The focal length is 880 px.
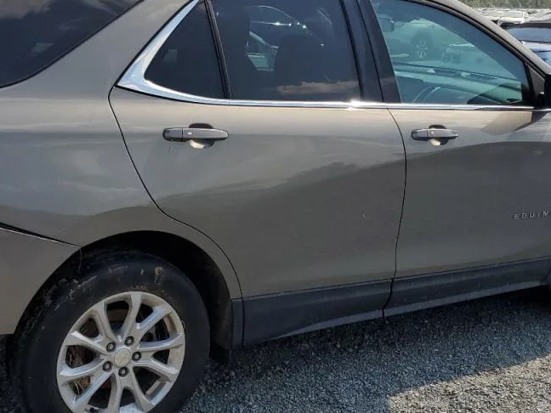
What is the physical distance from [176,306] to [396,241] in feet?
3.84

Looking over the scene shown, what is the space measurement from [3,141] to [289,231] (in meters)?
1.27

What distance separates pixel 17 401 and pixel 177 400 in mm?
638

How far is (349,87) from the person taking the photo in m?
3.99

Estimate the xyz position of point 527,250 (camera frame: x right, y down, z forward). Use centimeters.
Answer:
(133, 23, 471)

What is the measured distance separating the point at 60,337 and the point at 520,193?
8.19ft

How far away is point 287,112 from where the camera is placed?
3.74 metres

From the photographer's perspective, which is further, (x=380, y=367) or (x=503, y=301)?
(x=503, y=301)

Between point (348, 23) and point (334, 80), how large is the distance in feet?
1.01

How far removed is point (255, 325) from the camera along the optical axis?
12.4ft

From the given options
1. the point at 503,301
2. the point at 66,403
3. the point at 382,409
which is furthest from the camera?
the point at 503,301

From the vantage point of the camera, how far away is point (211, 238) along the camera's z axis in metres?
3.53

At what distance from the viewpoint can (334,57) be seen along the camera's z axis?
13.1 ft

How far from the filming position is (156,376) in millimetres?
3554

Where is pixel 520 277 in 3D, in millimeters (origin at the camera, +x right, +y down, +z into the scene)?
(1310, 380, 4755)

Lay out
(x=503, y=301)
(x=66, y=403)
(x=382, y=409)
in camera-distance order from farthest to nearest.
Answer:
(x=503, y=301), (x=382, y=409), (x=66, y=403)

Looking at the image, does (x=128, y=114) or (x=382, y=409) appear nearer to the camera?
(x=128, y=114)

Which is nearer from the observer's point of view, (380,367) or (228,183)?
(228,183)

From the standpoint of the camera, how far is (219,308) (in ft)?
12.3

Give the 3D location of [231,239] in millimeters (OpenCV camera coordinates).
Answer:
(-179, 134, 3594)

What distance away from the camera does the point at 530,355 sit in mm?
4668

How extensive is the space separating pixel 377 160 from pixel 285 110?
505 millimetres

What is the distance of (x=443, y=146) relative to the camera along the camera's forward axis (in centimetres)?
419
